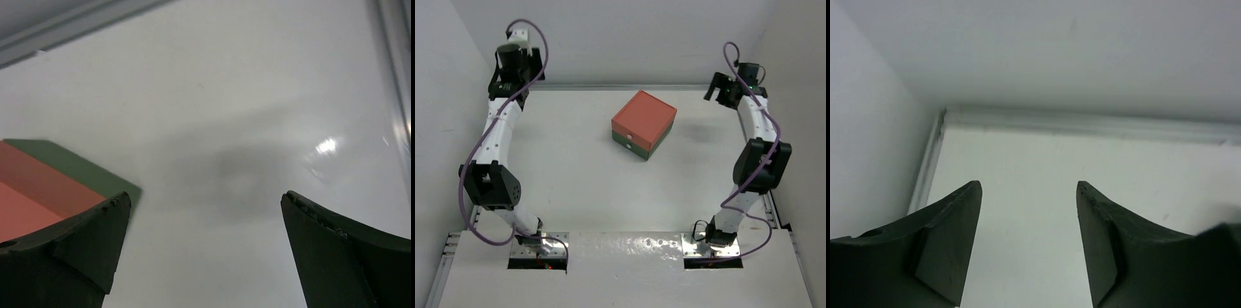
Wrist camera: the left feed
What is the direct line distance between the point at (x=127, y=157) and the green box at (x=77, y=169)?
It's about 9.0 centimeters.

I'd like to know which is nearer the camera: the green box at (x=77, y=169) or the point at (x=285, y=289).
Closer: the point at (x=285, y=289)

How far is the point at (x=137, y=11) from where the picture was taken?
Depth: 35.3 centimeters.

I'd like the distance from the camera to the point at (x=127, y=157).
Roughly 36.7 centimeters.

